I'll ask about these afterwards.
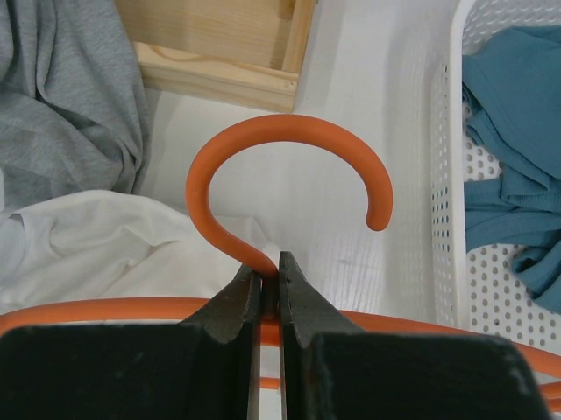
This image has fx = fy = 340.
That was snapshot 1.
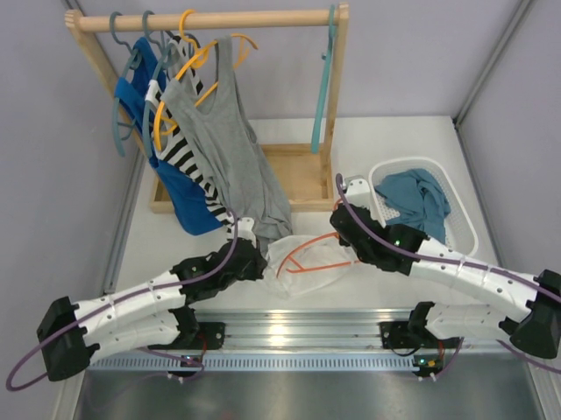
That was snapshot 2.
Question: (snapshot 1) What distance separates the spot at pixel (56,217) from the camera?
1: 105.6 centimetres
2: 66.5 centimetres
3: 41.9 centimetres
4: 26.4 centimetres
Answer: 4: 26.4 centimetres

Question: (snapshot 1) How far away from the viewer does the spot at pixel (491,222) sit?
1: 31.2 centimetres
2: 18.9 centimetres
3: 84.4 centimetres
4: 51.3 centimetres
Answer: 1: 31.2 centimetres

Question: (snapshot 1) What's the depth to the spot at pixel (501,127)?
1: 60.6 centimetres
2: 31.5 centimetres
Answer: 2: 31.5 centimetres

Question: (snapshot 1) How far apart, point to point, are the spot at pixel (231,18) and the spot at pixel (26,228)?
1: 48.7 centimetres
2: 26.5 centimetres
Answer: 2: 26.5 centimetres

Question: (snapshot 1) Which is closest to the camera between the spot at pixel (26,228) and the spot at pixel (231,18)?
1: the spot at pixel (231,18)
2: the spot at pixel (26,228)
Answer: 2: the spot at pixel (26,228)

